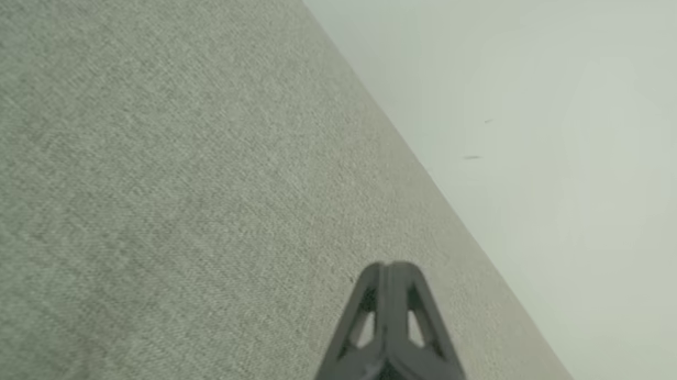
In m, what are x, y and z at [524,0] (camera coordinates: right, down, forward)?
(0.163, -0.166, 0.468)

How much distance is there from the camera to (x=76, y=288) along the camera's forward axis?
135 millimetres

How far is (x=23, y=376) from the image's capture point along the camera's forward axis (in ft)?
0.38

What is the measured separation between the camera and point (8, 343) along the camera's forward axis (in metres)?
0.12

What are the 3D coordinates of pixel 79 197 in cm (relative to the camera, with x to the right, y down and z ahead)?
(-6.9, 0.2, 14.9)

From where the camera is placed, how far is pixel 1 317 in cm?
11.8

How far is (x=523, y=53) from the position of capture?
491 mm

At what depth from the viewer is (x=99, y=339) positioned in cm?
13.4

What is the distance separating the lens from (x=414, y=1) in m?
0.49

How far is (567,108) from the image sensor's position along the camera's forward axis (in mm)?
511

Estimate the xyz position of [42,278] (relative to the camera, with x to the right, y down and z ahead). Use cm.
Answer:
(-7.0, 2.1, 13.0)

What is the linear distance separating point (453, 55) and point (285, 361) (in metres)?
0.39

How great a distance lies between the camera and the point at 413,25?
0.50 m
